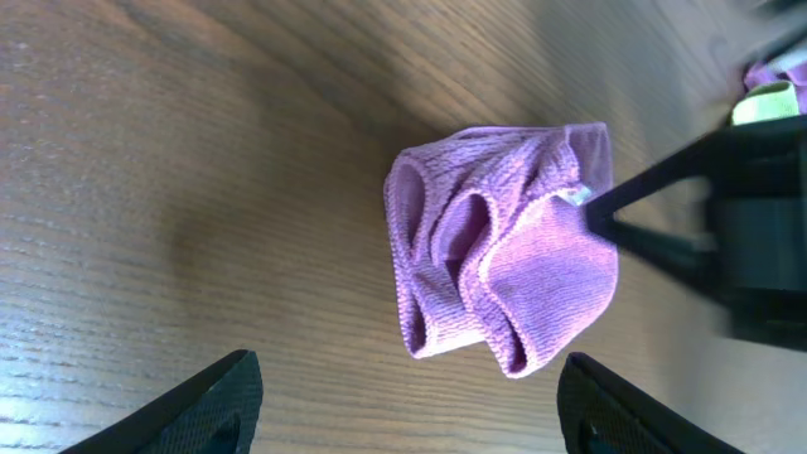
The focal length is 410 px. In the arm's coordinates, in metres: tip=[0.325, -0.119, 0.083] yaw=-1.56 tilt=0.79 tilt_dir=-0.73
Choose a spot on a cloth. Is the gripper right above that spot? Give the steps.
Cloth: at (506, 271)
Where the gripper would land: (276, 323)
Gap right in the image ≈ 0.093 m
Gap up in the image ≈ 0.023 m
Image right, in the arm's axes = (cos(yaw), sin(yaw)) = (cos(-1.56), sin(-1.56)) = (0.011, -1.000)
Image up, in the arm's axes = (-sin(yaw), cos(yaw)) = (1.000, 0.011)
Move = gap right × image right + gap up × image up = 0.093 × (0.011, -1.000) + 0.023 × (1.000, 0.011) = (0.024, -0.093) m
New position = tip + move = (0.325, -0.119) + (0.024, -0.093) = (0.349, -0.212) m
Distance to move = √(0.024² + (-0.093)²) = 0.096 m
Lined up (within 0.02 m)? 0.096 ≥ 0.02, so no
